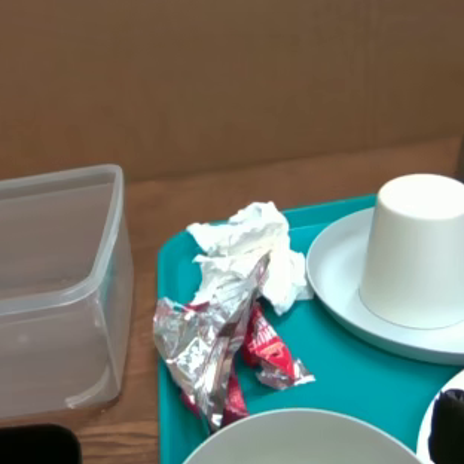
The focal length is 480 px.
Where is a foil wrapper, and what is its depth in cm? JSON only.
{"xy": [200, 330], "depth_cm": 29.2}
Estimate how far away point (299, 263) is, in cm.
37.0
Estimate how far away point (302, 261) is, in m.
0.376
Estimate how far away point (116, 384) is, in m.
0.310
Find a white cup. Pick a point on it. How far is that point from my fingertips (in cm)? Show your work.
Where the fingertips would meet: pixel (198, 407), depth ≈ 9.5 cm
White cup: pixel (418, 280), depth ≈ 30.5 cm
Forward = object depth - fingertip depth = 30.5 - 9.5 = 21.0 cm
Right of the fingertips ≈ 13.7 cm
Down from the fingertips ≈ -0.6 cm
Distance = √(forward² + right² + down²) = √(21.0² + 13.7² + (-0.6)²) = 25.1 cm
